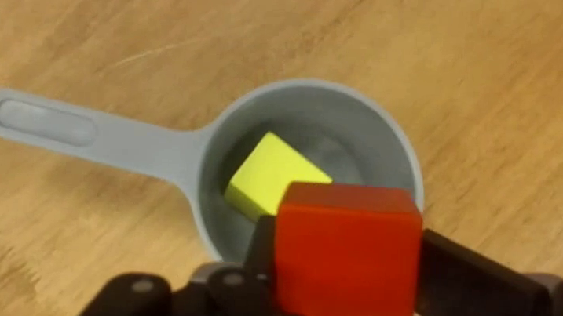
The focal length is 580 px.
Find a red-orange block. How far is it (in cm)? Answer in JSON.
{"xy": [347, 266], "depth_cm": 13.6}
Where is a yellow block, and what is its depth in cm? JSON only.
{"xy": [274, 173], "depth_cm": 23.7}
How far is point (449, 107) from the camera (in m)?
0.28
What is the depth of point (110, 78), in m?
0.28
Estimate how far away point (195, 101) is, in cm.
27.9
